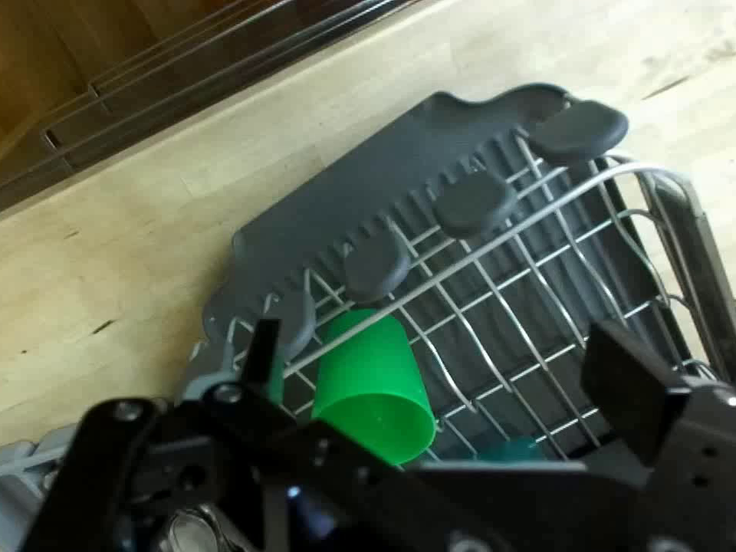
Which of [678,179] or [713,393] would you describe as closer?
[713,393]

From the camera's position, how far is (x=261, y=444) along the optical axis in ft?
0.30

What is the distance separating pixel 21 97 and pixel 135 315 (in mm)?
999

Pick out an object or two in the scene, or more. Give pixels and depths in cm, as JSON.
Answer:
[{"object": "green cup", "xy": [371, 359], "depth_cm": 34.1}, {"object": "dishrack", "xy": [489, 322], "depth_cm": 44.3}, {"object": "counter", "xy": [61, 261], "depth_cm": 39.0}]

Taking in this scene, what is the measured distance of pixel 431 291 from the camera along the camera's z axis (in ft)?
1.39

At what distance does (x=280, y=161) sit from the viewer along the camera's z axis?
379mm

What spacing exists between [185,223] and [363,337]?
0.15m

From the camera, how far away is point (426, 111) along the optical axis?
14.19 inches

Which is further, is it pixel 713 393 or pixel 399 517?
pixel 713 393

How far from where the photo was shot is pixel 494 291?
1.382 ft

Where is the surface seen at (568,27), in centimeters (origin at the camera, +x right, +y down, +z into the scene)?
(12.5, -15.6, 36.4)

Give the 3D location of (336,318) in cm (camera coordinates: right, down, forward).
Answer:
(-2.3, 3.0, 39.9)

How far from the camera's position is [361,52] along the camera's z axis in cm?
34.9

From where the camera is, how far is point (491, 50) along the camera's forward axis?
0.36 meters

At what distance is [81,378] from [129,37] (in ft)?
3.02

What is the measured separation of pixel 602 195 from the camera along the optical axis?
38.7 cm

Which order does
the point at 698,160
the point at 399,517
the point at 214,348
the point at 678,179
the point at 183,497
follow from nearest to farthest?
1. the point at 399,517
2. the point at 183,497
3. the point at 678,179
4. the point at 214,348
5. the point at 698,160
